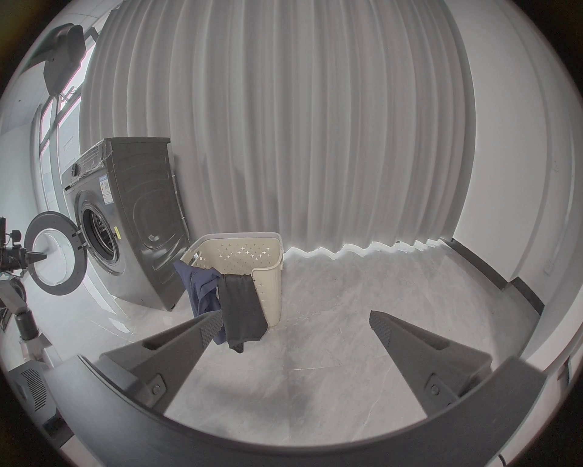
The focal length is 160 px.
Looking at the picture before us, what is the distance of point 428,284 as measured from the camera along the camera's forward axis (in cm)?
79.2

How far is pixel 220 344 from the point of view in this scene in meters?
0.50

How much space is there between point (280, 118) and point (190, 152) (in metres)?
0.59

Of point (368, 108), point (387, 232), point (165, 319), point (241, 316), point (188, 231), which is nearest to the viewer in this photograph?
point (241, 316)

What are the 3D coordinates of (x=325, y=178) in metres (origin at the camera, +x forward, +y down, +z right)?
(0.916, -0.334, 0.200)

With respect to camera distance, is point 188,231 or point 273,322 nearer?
point 273,322

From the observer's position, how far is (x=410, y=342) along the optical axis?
58 millimetres

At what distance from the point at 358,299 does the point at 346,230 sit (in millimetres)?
487

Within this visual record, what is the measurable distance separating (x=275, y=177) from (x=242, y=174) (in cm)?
19.9

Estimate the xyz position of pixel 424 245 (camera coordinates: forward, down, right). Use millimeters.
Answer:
(1180, 116, 1205)

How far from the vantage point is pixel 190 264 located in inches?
22.45

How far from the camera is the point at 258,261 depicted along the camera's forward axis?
744mm

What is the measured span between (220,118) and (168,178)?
1.489 ft

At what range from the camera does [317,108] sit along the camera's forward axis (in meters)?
0.71

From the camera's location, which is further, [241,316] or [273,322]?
[273,322]

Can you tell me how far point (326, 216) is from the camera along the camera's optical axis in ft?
3.37

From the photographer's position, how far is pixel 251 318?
499 mm

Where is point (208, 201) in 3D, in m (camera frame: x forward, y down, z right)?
(0.977, -0.214, -0.568)

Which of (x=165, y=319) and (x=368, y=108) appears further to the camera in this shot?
(x=368, y=108)

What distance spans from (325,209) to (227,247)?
2.101 feet

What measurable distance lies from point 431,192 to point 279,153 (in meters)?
1.14

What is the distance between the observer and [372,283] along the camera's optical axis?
0.86 metres

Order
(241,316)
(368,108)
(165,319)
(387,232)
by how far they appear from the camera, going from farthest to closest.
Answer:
(387,232), (368,108), (165,319), (241,316)
